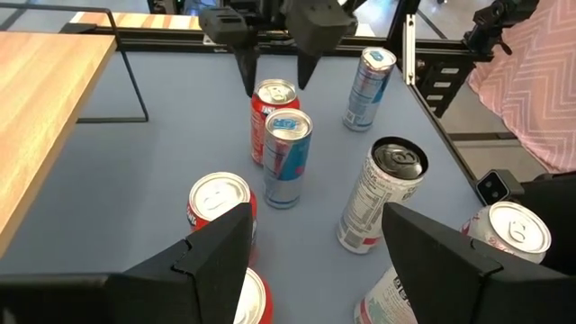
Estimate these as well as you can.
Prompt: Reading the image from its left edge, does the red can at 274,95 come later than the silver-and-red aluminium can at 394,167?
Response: no

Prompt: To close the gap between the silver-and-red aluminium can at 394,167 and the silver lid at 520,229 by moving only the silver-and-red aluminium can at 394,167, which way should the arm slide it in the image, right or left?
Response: right

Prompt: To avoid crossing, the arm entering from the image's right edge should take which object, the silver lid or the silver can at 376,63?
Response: the silver lid

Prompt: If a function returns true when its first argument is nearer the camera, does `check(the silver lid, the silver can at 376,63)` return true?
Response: yes

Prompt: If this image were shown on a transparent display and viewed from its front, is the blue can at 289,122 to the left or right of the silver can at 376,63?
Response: left

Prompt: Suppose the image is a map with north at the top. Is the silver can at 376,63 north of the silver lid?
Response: yes

